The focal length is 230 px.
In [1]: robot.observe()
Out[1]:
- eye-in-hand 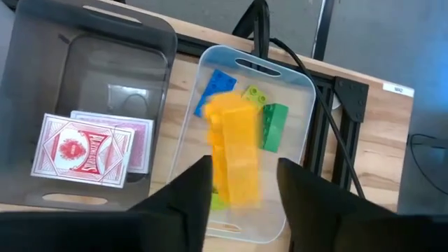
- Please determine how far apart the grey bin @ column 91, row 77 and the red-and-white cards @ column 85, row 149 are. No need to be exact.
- 9 centimetres
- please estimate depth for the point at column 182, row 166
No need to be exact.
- 31 centimetres
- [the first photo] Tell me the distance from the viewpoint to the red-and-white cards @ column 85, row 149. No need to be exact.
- 24 centimetres
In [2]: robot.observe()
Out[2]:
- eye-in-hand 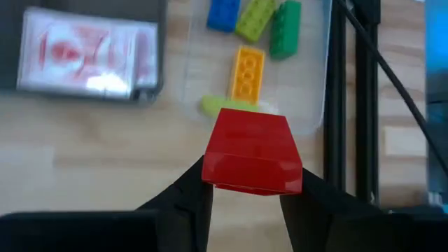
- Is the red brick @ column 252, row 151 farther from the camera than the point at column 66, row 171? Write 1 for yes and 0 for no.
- 0
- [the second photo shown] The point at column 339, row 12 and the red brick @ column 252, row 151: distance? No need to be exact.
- 33 centimetres
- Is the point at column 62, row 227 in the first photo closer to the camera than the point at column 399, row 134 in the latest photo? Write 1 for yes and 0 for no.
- 1
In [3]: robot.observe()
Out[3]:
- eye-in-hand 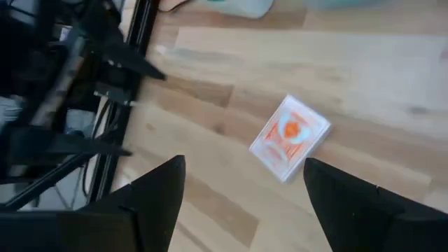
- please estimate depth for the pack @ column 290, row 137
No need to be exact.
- 28 centimetres
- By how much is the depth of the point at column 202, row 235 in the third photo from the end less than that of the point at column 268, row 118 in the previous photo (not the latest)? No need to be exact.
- 2 centimetres
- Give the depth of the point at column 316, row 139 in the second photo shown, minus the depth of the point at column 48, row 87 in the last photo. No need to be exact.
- 12 centimetres
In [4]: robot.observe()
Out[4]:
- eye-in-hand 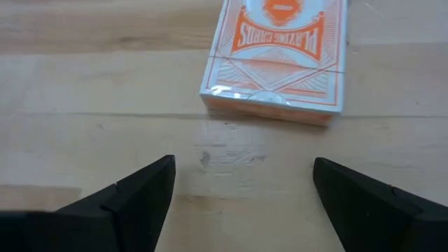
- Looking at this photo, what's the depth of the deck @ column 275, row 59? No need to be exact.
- 11 centimetres
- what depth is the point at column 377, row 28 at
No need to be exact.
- 13 centimetres
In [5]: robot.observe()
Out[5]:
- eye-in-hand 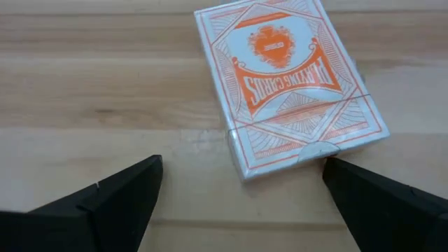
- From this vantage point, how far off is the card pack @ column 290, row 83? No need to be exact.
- 9 centimetres
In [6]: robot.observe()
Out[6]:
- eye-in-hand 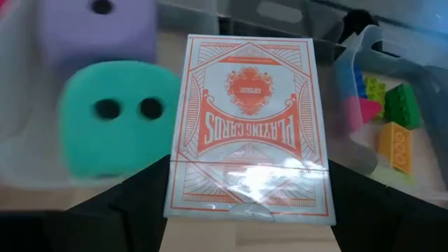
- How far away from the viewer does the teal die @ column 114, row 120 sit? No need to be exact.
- 15 centimetres
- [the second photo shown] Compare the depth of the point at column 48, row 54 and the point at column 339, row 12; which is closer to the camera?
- the point at column 48, row 54
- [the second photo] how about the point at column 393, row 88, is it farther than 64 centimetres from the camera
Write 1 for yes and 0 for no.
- 0
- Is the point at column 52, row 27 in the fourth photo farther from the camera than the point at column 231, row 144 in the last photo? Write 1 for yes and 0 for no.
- 1
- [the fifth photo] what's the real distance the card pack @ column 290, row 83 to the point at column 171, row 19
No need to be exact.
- 7 centimetres
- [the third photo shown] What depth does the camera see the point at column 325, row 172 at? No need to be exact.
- 9 centimetres
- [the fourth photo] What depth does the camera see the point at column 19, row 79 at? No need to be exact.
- 15 centimetres
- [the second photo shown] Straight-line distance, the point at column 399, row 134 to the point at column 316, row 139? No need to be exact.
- 15 centimetres
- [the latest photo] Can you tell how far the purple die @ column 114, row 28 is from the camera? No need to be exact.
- 17 centimetres
